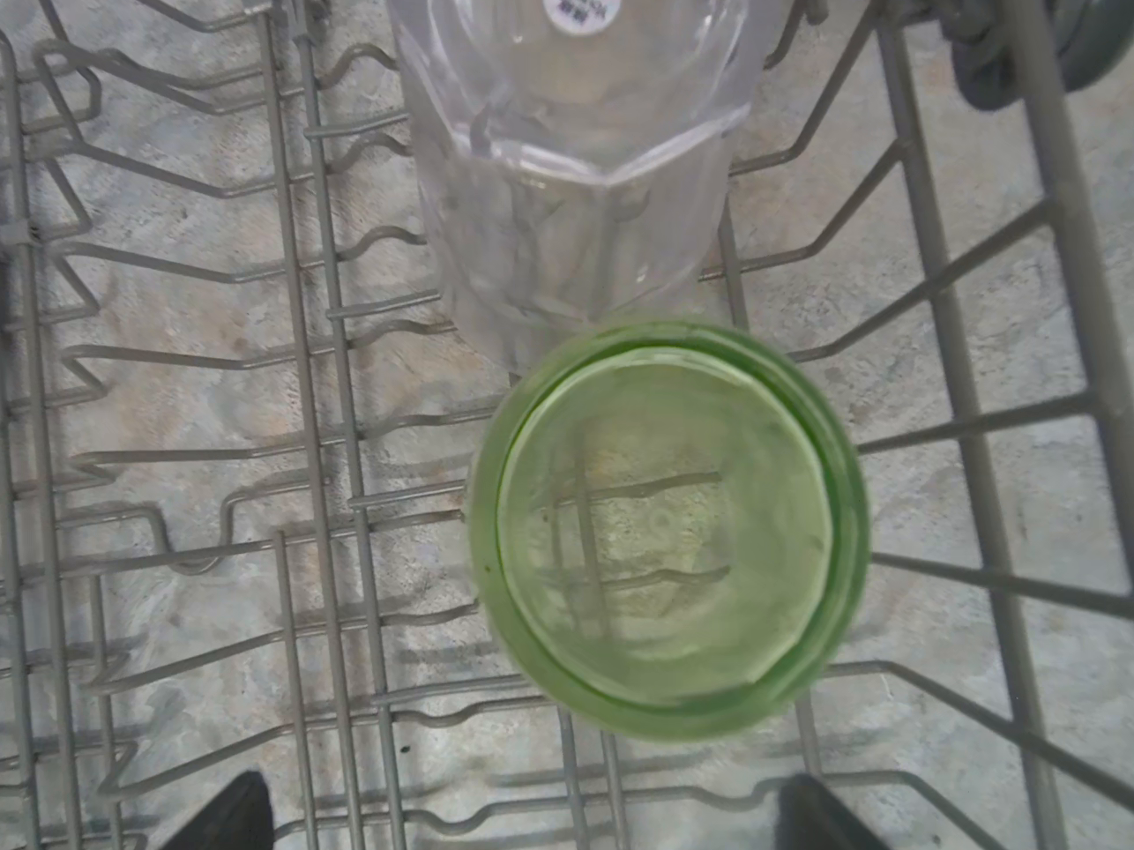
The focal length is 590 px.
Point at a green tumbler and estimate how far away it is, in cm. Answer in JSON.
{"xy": [667, 526], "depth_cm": 18.7}
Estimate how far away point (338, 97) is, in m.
0.206
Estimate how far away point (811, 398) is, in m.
0.092
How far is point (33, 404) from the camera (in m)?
0.209
